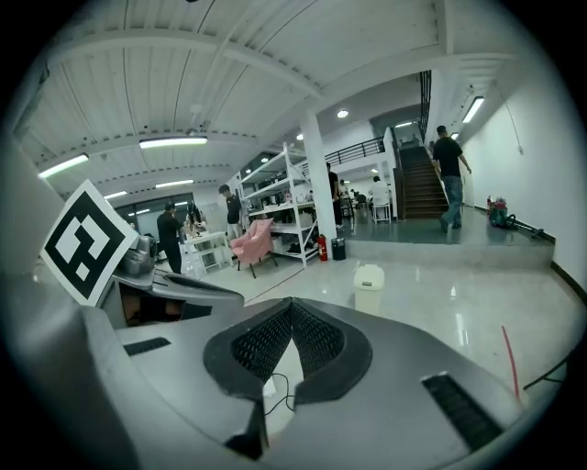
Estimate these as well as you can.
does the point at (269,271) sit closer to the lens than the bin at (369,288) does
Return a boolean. false
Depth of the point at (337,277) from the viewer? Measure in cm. 170.0 cm
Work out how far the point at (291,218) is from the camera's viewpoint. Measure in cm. 450.0 cm
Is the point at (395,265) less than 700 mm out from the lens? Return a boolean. false
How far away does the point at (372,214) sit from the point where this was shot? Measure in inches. 131.5 in
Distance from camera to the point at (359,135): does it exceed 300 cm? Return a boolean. true
